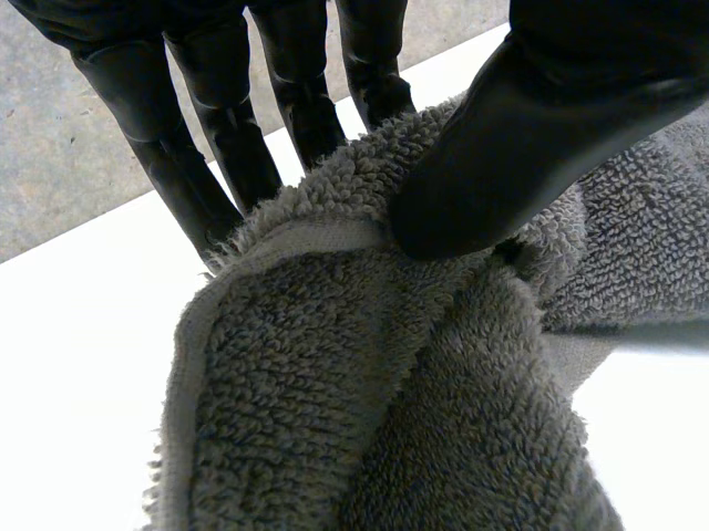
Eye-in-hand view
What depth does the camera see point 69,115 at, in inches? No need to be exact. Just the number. 21
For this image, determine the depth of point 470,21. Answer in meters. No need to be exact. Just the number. 0.78
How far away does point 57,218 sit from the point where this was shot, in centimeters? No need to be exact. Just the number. 57
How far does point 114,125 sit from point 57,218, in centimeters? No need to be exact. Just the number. 15
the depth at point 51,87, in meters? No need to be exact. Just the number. 0.53
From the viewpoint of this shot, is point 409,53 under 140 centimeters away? Yes.
